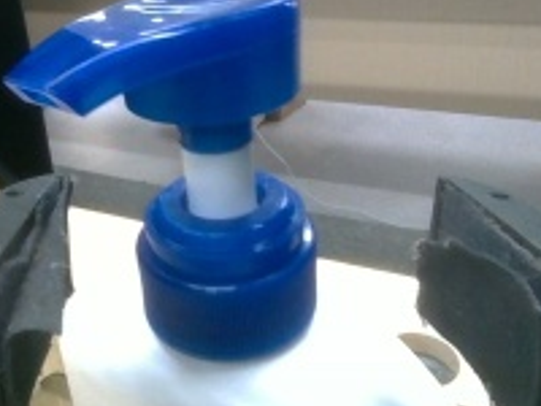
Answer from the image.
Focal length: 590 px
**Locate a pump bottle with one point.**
258,391

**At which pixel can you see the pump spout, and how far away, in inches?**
163,52, 3 inches

